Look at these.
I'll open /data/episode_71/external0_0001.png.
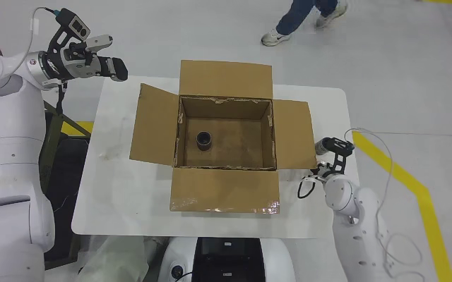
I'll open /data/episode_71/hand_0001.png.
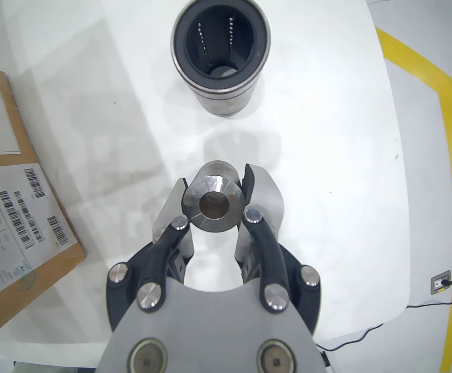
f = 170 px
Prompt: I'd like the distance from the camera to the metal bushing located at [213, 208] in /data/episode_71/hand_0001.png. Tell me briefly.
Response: Roughly 3.8 in from the viewpoint.

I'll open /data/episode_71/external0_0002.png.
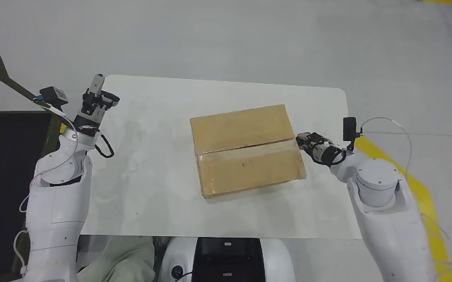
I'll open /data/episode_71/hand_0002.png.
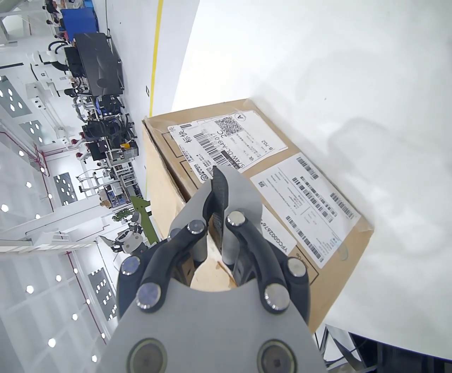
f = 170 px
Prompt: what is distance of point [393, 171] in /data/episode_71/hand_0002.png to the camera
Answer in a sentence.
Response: The camera is 5.7 in from point [393, 171] in /data/episode_71/hand_0002.png.

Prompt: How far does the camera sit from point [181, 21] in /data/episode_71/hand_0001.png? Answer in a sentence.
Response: I'd say 3.2 in.

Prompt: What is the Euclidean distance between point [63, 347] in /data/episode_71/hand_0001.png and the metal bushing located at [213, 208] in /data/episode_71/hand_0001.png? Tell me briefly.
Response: Somewhere around 15.8 in.

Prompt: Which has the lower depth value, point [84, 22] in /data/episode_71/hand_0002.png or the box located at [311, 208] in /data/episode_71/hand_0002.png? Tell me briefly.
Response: Going with the box located at [311, 208] in /data/episode_71/hand_0002.png.

